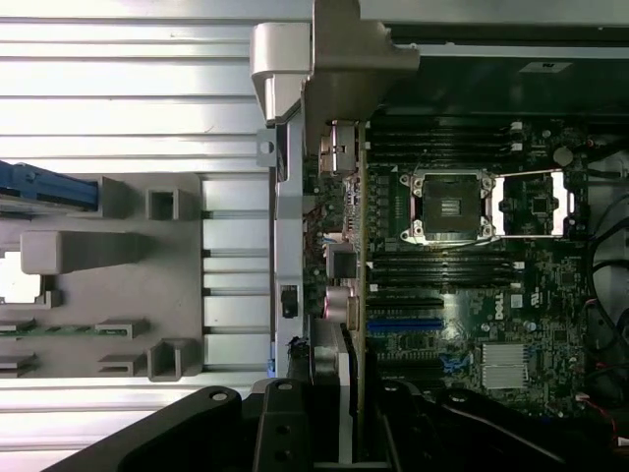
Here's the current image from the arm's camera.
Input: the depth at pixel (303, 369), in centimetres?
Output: Looks like 12.5 cm.
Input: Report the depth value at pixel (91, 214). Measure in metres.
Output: Looks like 0.355 m.
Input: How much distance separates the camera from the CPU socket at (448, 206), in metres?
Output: Approximately 0.383 m.
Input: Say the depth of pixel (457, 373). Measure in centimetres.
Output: Depth: 38.5 cm.
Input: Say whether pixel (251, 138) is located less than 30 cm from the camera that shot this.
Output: no
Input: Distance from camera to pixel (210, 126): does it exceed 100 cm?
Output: no
